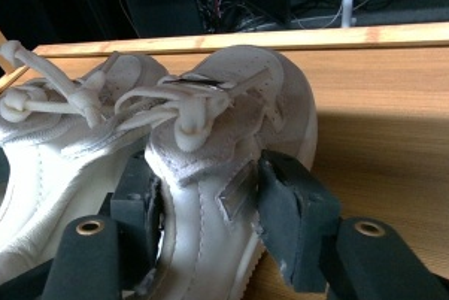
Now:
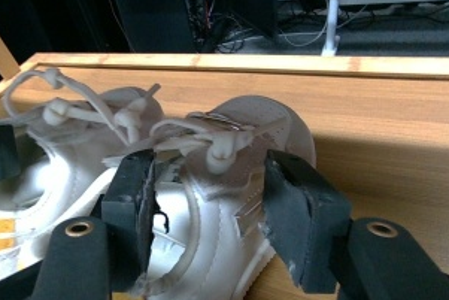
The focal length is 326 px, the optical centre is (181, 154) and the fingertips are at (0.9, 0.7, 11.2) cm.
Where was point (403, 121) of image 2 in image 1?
[430, 93]
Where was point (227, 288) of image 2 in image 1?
[225, 284]
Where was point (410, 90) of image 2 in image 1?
[438, 58]
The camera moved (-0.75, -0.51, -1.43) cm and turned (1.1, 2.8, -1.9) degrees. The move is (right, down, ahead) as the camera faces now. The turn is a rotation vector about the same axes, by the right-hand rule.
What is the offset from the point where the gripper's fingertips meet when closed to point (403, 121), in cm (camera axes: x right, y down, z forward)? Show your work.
Same point in image 1: (430, 93)
Lens distortion: small
With the camera's turn undone = (430, 93) rotated by (-1.1, -2.8, 1.9) degrees = (407, 109)
Shift in y = 109 - 121 = -12 px
Pixels from centre = 109 - 154 = -45 px
Depth = (focal length * move down - pixels from centre * move ahead) / shift = (326 * (-0.51) - (-45) * (-1.43)) / (-12) = (-166.26 - 64.35) / (-12) = -230.61 / (-12) = 19.2 cm
Right of the camera = (x - centre x) * depth / focal length = (403 - 181) * 19.2 / 326 = 13.1 cm
Down from the camera = (y - centre y) * depth / focal length = (121 - 154) * 19.2 / 326 = -1.9 cm
Offset = (right, down, depth) - fingertips = (13.1, -1.9, 19.2) - (0.9, 0.7, 11.2) = (12.2, -2.6, 8.0) cm
Between the fingers? no
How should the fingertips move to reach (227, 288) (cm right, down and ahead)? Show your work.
Same point in image 1: (225, 284)
Lens distortion: small
With the camera's turn undone = (225, 284) rotated by (-1.1, -2.8, 1.9) degrees = (205, 292)
Shift in x = 205 - 227 = -22 px
Pixels from centre = 205 - 181 = 24 px
Depth = (focal length * move right - pixels from centre * move ahead) / shift = (326 * (-0.75) - 24 * (-1.43)) / (-22) = (-244.5 - (-34.32)) / (-22) = -210.18 / (-22) = 9.6 cm
Right of the camera = (x - centre x) * depth / focal length = (227 - 181) * 9.6 / 326 = 1.4 cm
Down from the camera = (y - centre y) * depth / focal length = (288 - 154) * 9.6 / 326 = 3.9 cm
Offset = (right, down, depth) - fingertips = (1.4, 3.9, 9.6) - (0.9, 0.7, 11.2) = (0.5, 3.2, -1.6) cm
Between the fingers? no
